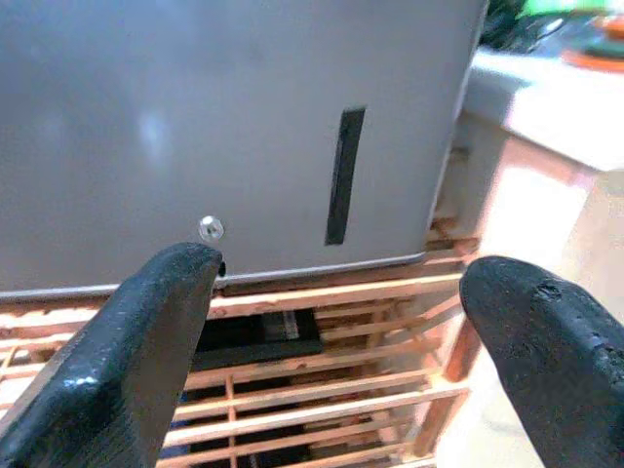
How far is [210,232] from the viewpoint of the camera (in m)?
0.319

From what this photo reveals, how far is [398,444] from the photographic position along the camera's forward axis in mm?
614

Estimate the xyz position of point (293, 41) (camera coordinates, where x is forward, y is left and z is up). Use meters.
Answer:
(0.264, 0.012, 0.128)

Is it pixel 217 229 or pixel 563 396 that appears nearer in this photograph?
pixel 563 396

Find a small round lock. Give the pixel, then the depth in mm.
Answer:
[208, 228], 316 mm

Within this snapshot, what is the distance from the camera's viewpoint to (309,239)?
0.348 meters

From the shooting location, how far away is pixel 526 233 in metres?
0.384

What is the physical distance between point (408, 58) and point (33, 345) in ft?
1.213

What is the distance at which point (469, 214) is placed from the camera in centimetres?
45.0

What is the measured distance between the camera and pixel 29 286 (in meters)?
0.305

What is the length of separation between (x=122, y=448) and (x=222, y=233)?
0.267 m

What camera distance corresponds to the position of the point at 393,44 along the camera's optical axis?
11.04 inches

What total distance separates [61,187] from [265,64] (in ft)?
0.547

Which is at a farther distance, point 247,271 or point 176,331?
point 247,271

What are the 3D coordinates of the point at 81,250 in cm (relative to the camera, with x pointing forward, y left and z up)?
(30.0, 17.8, -1.6)

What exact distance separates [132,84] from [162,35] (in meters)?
0.037

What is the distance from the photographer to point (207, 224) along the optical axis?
12.39 inches
